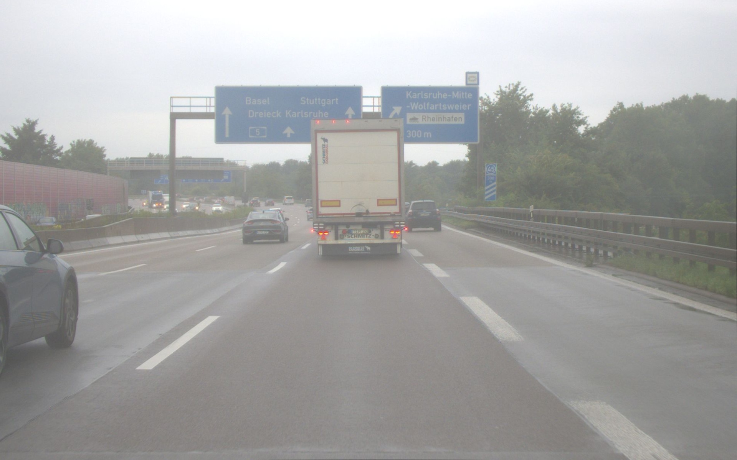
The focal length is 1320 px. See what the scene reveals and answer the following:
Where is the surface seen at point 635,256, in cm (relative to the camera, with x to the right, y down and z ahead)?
(627, 71, 3055)

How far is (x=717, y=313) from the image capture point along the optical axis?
1850 centimetres

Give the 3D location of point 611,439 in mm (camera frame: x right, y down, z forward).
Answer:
(1604, 1390, 8597)

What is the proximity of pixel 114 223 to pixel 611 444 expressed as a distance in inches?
2134

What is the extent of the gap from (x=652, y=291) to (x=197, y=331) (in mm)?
9902

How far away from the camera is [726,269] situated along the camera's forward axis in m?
23.9

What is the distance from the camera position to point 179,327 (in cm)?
1707

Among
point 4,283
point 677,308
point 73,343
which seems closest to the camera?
point 4,283

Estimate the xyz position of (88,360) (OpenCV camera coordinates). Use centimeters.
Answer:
(-280, 136, 1330)

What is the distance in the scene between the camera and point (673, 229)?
1091 inches

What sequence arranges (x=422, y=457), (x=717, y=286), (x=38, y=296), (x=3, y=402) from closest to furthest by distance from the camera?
(x=422, y=457), (x=3, y=402), (x=38, y=296), (x=717, y=286)

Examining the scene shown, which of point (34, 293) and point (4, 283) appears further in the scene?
point (34, 293)

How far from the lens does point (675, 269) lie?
84.7 ft

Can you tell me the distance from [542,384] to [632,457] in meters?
3.35

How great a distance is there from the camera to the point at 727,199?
33.4m

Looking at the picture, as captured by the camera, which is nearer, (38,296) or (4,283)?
(4,283)

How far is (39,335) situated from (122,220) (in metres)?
49.5

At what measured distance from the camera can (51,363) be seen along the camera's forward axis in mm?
12993

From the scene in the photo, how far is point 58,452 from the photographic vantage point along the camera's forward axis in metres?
8.22

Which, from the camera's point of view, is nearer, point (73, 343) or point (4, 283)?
point (4, 283)

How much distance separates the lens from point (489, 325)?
1707cm

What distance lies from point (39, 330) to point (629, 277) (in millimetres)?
16445

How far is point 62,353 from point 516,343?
4.97m
